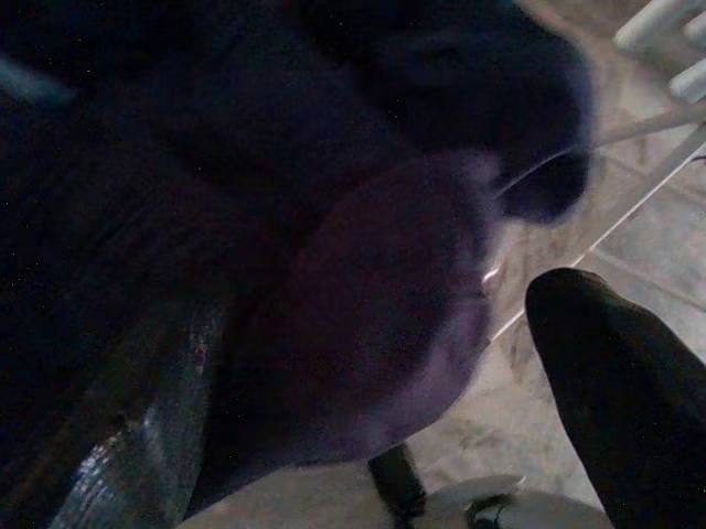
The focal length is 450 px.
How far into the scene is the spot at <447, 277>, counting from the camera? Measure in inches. 3.4 in.
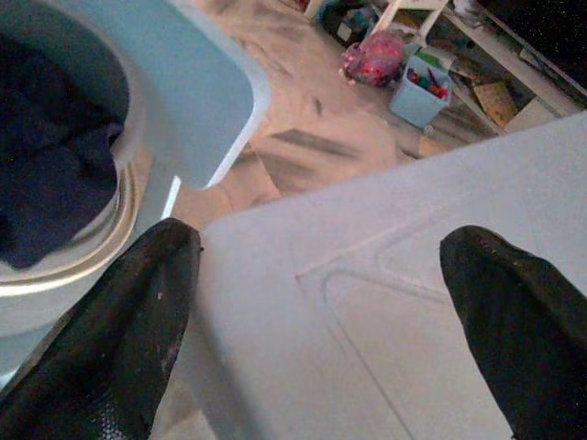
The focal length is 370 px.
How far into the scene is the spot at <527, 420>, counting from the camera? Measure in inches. 2.7 in.
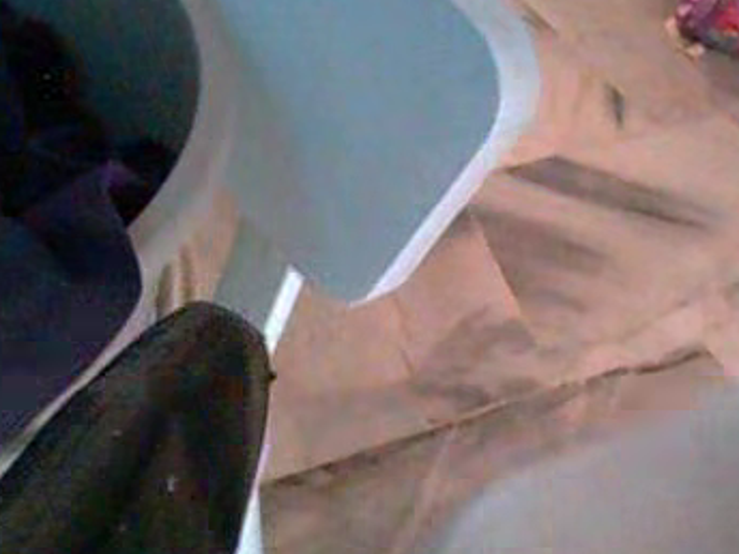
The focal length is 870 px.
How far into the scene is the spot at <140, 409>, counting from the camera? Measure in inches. 3.0 in.
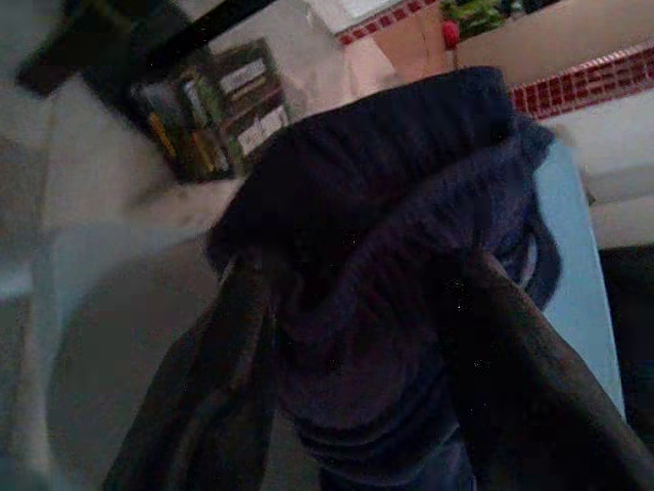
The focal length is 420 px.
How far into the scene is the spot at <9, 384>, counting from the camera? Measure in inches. 21.8 in.
